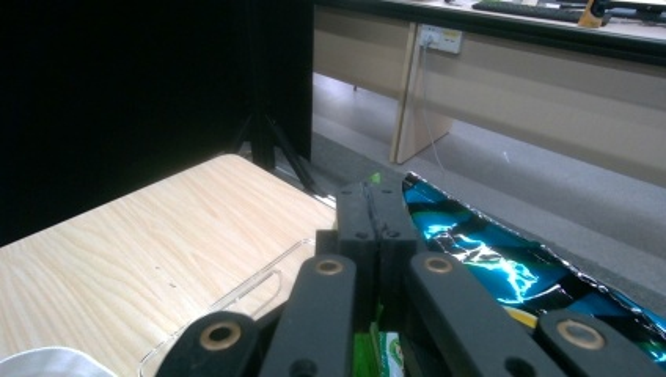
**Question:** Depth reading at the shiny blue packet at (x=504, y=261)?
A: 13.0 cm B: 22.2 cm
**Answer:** A

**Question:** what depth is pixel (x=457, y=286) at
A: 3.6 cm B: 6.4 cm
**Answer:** B

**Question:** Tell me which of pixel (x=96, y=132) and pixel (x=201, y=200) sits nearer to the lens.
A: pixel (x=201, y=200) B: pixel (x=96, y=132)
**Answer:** A

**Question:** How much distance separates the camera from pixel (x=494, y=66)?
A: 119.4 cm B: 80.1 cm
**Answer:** A

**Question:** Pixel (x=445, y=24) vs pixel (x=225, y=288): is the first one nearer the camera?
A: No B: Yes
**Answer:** A

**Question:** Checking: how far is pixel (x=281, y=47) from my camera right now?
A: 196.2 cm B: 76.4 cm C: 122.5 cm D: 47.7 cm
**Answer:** C

